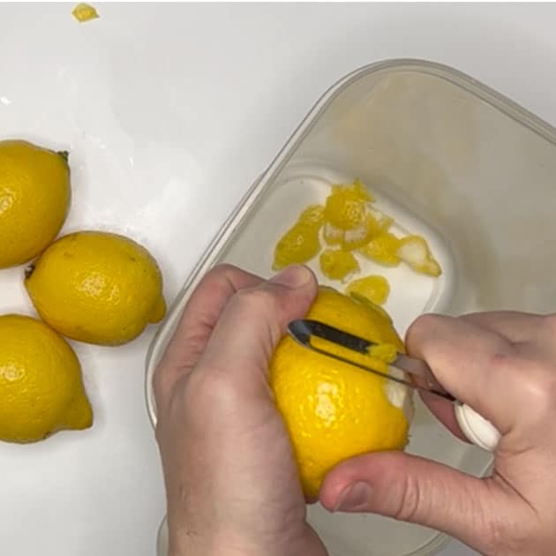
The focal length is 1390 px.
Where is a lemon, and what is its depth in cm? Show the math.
Location: (340, 392)
Opposite edges: (316, 496), (350, 296)
Size in the image = √((350 − 316)² + (496 − 296)²) = 203 px
Actual size ≈ 8.0 cm
Distance from the camera = focal length × actual size ÷ size in the image = 1390 × 8.0 ÷ 203 = 54.8 cm
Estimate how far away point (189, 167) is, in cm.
72.3
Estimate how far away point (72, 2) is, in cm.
72.0
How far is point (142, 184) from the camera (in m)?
0.719
